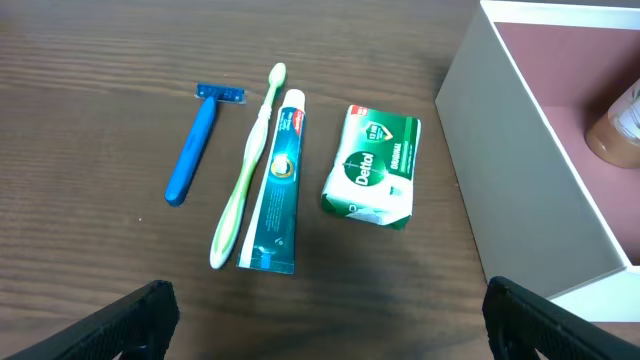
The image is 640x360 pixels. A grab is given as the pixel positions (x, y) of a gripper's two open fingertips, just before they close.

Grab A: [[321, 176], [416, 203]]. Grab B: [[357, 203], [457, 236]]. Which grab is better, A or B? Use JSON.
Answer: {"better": "A", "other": "finger_hits_object"}

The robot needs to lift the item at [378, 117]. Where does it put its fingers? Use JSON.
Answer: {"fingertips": [[319, 166], [422, 174]]}

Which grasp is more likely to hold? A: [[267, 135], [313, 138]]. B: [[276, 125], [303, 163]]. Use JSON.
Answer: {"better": "A", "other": "too_narrow"}

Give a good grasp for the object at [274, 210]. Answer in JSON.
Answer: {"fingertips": [[251, 172], [315, 175]]}

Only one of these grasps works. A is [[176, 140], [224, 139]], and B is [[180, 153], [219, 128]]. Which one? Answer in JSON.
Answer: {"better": "A", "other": "slips"}

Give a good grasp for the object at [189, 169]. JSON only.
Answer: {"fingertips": [[177, 139], [224, 140]]}

